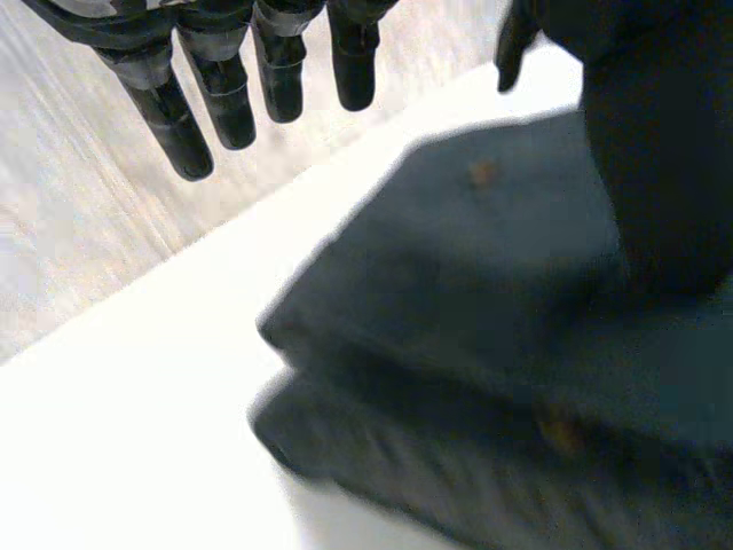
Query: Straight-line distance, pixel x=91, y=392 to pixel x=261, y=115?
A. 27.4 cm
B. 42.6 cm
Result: B
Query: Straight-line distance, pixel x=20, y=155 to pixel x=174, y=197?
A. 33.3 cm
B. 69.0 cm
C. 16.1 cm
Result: C
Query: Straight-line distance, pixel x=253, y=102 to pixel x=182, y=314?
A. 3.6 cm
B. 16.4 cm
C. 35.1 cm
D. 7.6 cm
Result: C
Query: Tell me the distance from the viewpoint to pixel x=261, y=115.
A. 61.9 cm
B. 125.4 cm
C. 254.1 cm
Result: A
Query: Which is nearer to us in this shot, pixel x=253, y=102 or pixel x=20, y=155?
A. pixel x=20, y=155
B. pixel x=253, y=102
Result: A
